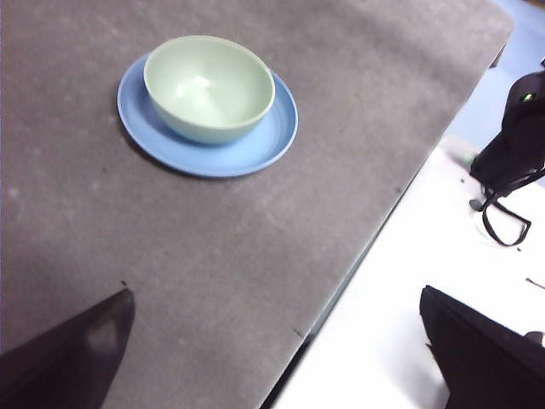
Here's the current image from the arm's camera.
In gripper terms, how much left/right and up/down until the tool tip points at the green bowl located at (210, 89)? Left: 8 cm, up: 4 cm.
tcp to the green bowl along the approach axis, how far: Roughly 38 cm.
